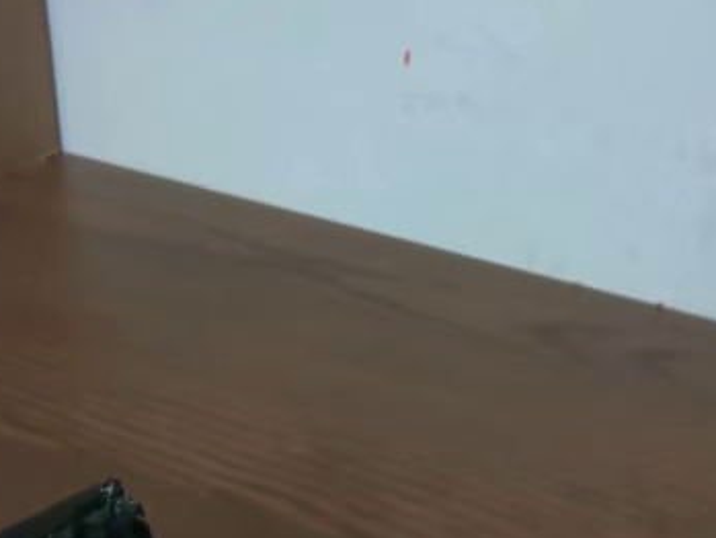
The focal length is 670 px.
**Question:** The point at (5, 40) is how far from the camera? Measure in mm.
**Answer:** It's 653 millimeters away.

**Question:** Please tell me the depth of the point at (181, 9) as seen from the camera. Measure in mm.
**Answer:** About 635 millimeters from the camera.

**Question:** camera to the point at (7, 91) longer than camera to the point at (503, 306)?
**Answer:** yes

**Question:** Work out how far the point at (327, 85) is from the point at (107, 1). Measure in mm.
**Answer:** My estimate is 218 millimeters.

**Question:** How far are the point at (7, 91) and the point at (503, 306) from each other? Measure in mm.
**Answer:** roughly 491 millimeters

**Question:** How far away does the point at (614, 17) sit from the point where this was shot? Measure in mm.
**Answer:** Approximately 503 millimeters.

